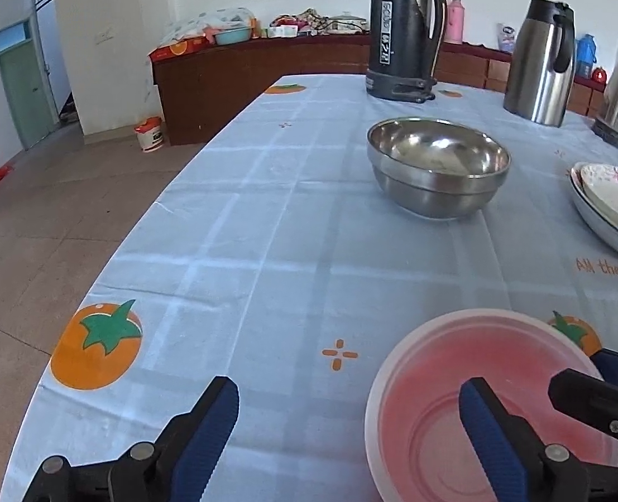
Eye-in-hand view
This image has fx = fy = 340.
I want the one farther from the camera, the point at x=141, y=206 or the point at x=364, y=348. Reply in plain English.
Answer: The point at x=141, y=206 is further away.
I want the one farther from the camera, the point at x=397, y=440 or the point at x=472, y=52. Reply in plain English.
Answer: The point at x=472, y=52 is further away.
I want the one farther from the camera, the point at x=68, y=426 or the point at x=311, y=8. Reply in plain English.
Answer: The point at x=311, y=8 is further away.
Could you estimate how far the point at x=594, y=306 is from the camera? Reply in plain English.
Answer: Looks like 0.197 m.
